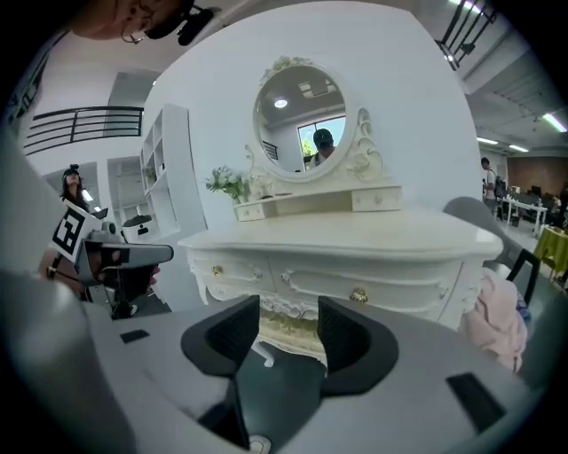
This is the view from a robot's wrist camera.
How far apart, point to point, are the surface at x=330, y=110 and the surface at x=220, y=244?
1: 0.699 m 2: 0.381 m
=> 1
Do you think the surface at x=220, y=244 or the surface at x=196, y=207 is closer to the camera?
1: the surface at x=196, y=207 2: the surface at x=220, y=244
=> 2
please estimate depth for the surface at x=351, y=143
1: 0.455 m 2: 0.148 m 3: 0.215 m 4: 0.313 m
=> 1
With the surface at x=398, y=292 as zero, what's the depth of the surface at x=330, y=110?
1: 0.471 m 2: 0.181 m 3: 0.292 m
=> 3
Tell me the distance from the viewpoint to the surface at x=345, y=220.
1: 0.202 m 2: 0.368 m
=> 2
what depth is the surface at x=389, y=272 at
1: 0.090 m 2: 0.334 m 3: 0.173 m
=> 3
